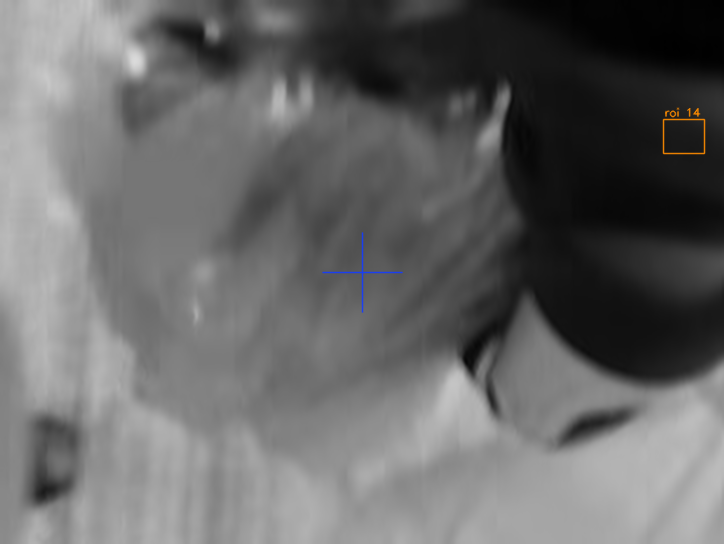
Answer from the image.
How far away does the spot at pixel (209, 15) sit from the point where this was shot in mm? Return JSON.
{"estimate_mm": 74}
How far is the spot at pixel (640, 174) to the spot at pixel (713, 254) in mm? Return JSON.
{"estimate_mm": 11}
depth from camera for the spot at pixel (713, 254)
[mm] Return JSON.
{"estimate_mm": 61}
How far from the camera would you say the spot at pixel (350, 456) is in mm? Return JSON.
{"estimate_mm": 125}
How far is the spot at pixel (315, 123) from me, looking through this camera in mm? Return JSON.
{"estimate_mm": 79}
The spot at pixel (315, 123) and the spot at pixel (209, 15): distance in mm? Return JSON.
{"estimate_mm": 14}
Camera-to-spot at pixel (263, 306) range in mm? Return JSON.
{"estimate_mm": 91}
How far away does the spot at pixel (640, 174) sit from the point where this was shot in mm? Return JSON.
{"estimate_mm": 58}
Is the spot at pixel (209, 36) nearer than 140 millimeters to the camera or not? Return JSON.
{"estimate": true}
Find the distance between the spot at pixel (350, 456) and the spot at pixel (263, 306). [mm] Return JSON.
{"estimate_mm": 46}
